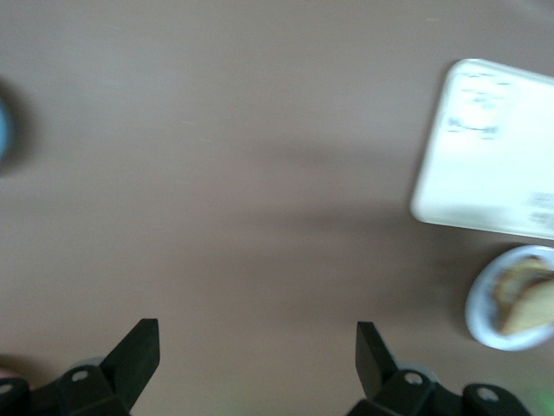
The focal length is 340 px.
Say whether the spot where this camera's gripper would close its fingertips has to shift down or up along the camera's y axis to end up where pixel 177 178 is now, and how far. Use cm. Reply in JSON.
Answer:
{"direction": "up", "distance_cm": 11.2}

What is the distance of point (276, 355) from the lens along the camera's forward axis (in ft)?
1.990

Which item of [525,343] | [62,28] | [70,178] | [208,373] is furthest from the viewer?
[525,343]

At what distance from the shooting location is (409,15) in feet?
1.611

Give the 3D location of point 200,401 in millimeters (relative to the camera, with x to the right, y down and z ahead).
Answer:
(-144, 343, 603)

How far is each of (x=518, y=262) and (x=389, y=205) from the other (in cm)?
26.8

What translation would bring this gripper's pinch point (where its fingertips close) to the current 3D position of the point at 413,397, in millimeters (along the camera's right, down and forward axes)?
(49, -9, -69)

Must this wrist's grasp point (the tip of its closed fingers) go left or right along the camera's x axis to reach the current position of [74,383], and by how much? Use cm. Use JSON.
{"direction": "left", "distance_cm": 5.2}

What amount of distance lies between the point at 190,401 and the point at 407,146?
22.96 inches

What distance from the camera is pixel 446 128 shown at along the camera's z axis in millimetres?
547

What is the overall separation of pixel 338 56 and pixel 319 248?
29.9 centimetres

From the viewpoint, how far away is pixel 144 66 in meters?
0.447

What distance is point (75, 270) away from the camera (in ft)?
1.646

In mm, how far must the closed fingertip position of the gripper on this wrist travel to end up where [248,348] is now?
466

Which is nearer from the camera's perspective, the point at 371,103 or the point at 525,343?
the point at 371,103

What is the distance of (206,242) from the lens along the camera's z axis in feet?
1.730

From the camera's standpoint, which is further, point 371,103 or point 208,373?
point 208,373

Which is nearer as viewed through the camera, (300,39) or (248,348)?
(300,39)

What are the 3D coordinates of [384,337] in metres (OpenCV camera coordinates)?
(0.201, 0.241, 0.641)

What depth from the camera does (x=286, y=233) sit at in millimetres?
548

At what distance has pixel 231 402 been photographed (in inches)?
24.24

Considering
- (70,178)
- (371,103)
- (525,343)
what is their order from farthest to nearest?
(525,343), (371,103), (70,178)

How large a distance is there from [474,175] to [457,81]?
164 mm

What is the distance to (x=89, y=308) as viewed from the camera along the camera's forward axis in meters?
0.521

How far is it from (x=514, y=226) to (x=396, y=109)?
1.102 feet

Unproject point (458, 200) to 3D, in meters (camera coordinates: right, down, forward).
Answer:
(0.314, -0.020, 0.587)

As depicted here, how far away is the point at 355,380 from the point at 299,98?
538 mm
